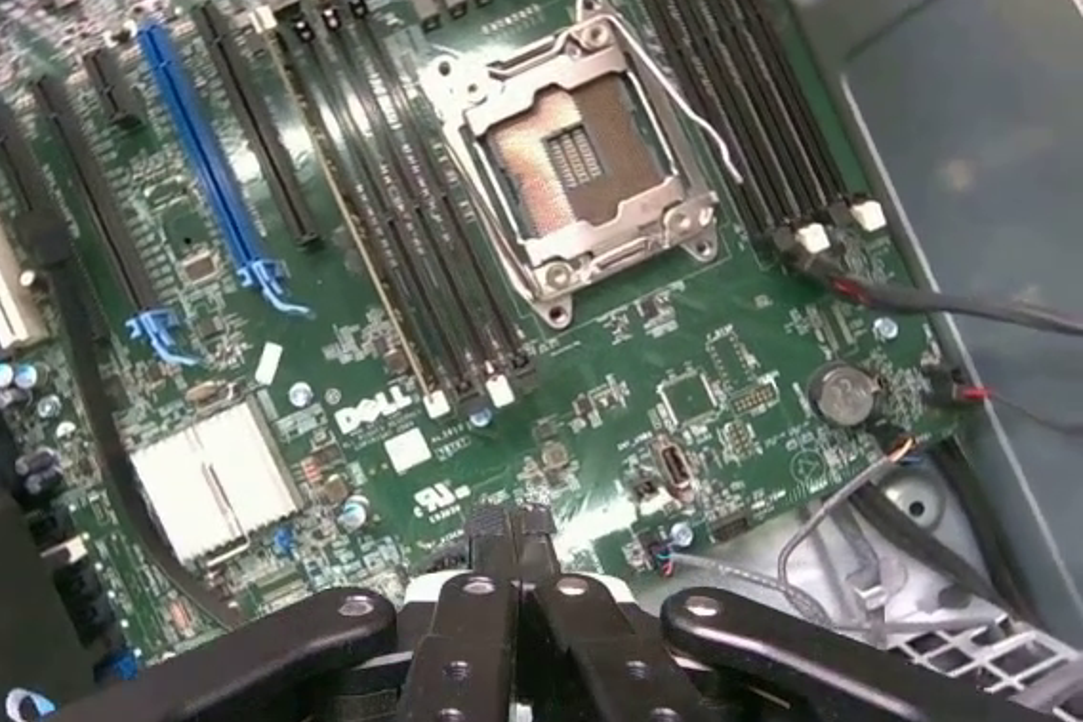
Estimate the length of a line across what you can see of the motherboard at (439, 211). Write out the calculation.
True size ≈ 30.6 cm
Endpoints: (1, 410), (805, 46)
Size in pixels = √((805 - 1)² + (410 - 46)²) = 883 px
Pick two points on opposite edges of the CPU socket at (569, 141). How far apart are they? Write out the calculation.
True size ≈ 8.2 cm
Endpoints: (526, 47), (627, 265)
Size in pixels = √((627 - 526)² + (265 - 47)²) = 240 px
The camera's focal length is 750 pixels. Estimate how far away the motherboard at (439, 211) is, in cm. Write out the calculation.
Depth = focal length · true size / size in pixels = 750 · 30.6 / 883 = 26.0 cm
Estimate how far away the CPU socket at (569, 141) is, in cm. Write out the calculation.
Depth = focal length · true size / size in pixels = 750 · 8.2 / 240 = 25.6 cm
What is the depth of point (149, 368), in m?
0.261
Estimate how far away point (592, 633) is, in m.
0.097
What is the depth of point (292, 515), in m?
0.256
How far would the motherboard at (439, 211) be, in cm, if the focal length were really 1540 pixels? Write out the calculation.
Depth = focal length · true size / size in pixels = 1540 · 30.6 / 883 = 53.4 cm
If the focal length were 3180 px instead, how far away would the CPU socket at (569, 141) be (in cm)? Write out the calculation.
Depth = focal length · true size / size in pixels = 3180 · 8.2 / 240 = 108.6 cm
